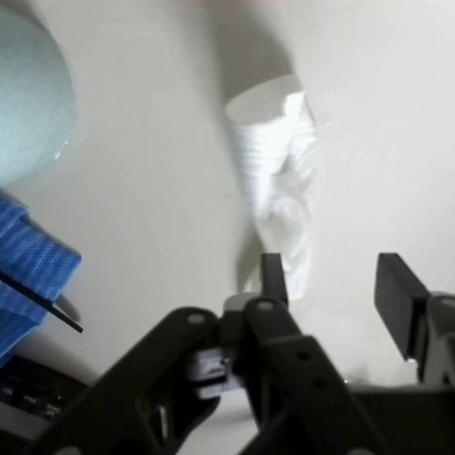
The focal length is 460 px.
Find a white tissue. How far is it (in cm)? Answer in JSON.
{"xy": [270, 119], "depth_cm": 21.9}
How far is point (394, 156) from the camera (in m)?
0.252
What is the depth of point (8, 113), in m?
0.190
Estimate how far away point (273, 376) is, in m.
0.096
